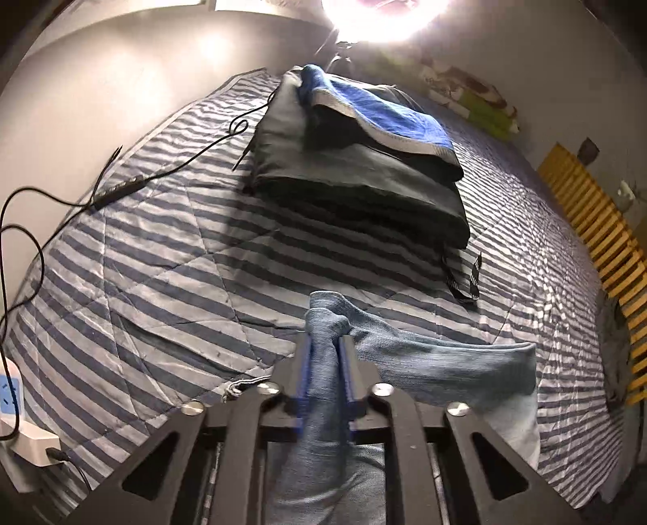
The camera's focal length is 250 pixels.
Does the grey-and-white striped quilt at pixel (161, 282) sit beyond the 8 cm mark from the camera? yes
Depth check: which is nearer the camera, pixel (519, 244) or pixel (274, 411)? Tell me briefly. Pixel (274, 411) is nearer.
Need depth of pixel (118, 317) from the camera. Tell me briefly. I'd estimate 14.9 cm.
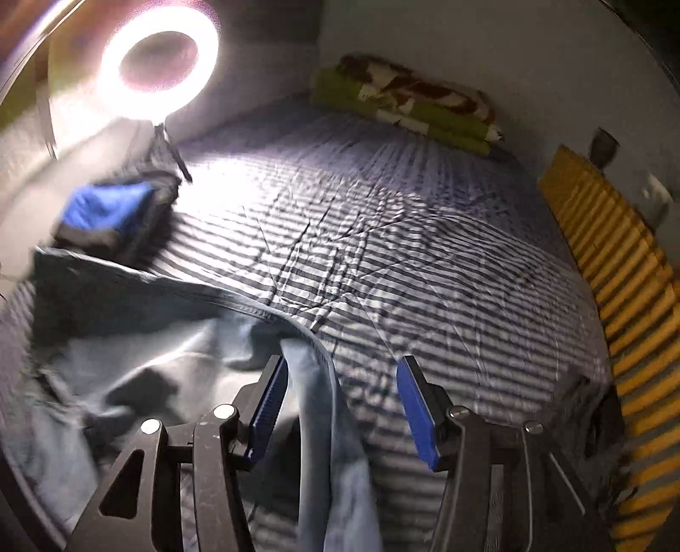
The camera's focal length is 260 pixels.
Does the pants at pixel (140, 361) sit beyond the 38 cm mark from the camera? no
Depth check: which is nearer the camera, the green-brown blanket at pixel (408, 102) or pixel (231, 223)? Tell me briefly. Pixel (231, 223) is nearer.
Need depth of pixel (554, 285) from the camera. Tell me briefly. I'd estimate 42.1 cm.
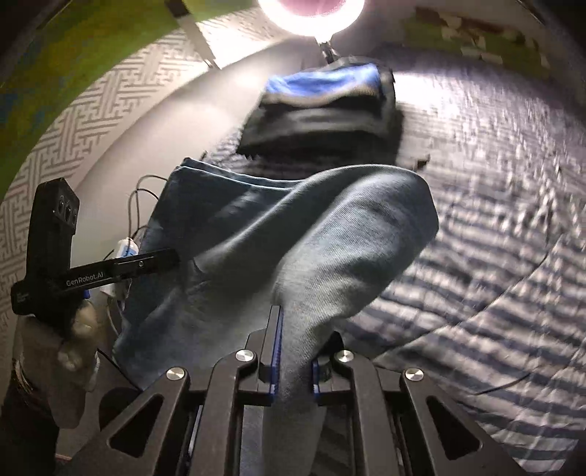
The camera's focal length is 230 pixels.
Does the pants at pixel (293, 234) sit beyond the 40 cm mark from the camera? no
Depth check: which is nearer the camera, pixel (401, 427) or pixel (335, 273)? Tell me briefly. Pixel (401, 427) is nearer.
Need depth of pixel (303, 117) from the camera. Tell me briefly. I'd estimate 30.0 cm.
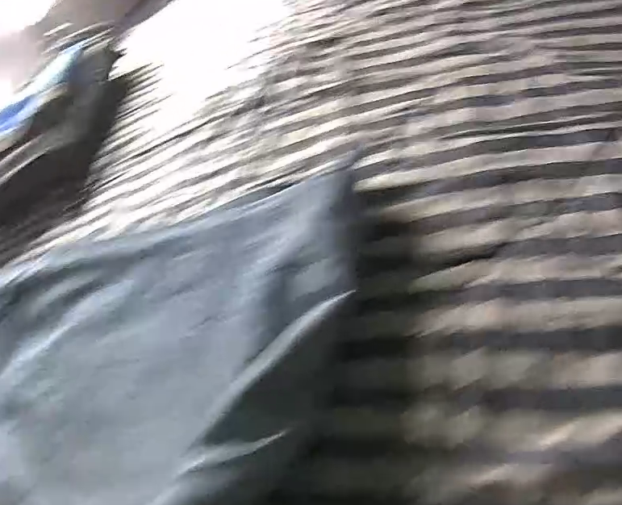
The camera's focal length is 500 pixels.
Does the pants at pixel (128, 353) sit beyond the 10 cm mark from the camera? yes
Depth check: which is nearer the camera, pixel (92, 283) or pixel (102, 431)? Tell me briefly. Pixel (102, 431) is nearer.
Need depth of pixel (116, 160) from the camera. Tell me briefly. I'd estimate 47.2 cm.
